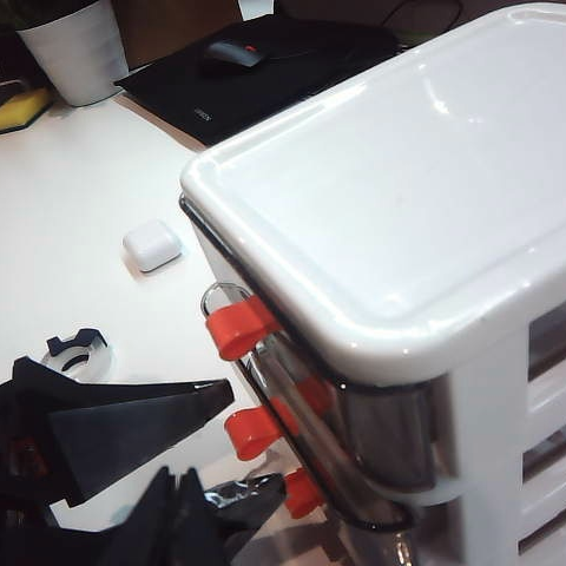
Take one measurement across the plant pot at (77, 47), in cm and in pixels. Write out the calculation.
Physical size ≈ 13.2 cm
Edges: (44, 71), (120, 42)
Apparent size = √((120 - 44)² + (71 - 42)²) = 81 px
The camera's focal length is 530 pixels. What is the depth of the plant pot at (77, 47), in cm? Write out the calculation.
Depth = focal length · physical size / apparent size = 530 · 13.2 / 81 = 86.4 cm
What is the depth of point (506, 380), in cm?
11.9
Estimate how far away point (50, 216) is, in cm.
59.8
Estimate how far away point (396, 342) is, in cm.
10.7
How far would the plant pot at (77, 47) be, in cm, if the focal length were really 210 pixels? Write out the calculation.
Depth = focal length · physical size / apparent size = 210 · 13.2 / 81 = 34.2 cm
